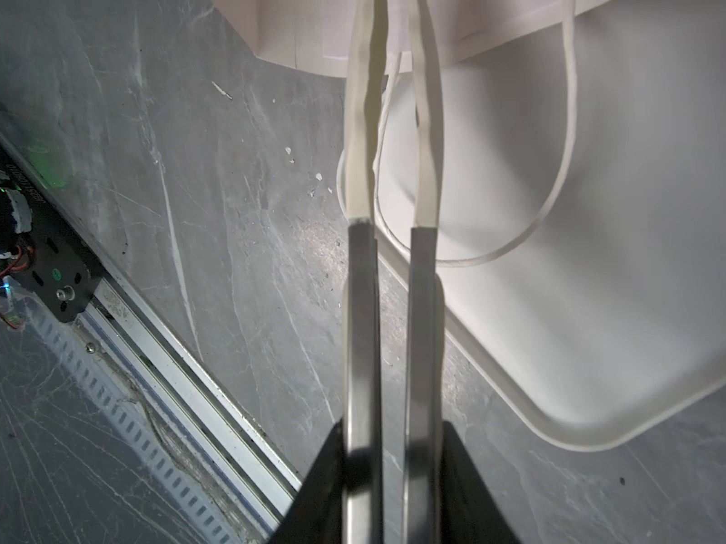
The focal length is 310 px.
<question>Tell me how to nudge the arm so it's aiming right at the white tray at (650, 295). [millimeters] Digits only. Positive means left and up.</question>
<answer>-139, +0</answer>
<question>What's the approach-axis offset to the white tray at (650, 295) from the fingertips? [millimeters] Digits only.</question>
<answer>75</answer>
